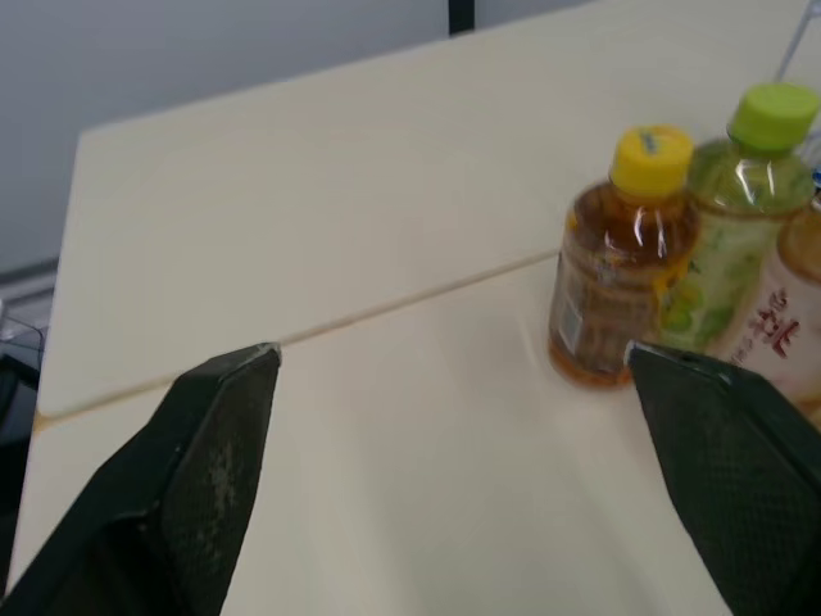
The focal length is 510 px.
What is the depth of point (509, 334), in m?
0.373
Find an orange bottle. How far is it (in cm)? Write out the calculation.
Position in the image: (631, 230)
Edge pixels: (564, 235), (681, 273)
Apparent size = √((681 − 564)² + (273 − 235)²) = 123 px
Physical size ≈ 6.1 cm
Depth = focal length × physical size ÷ apparent size = 510 × 6.1 ÷ 123 = 25.3 cm
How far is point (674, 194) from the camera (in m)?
0.233
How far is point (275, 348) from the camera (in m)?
0.099
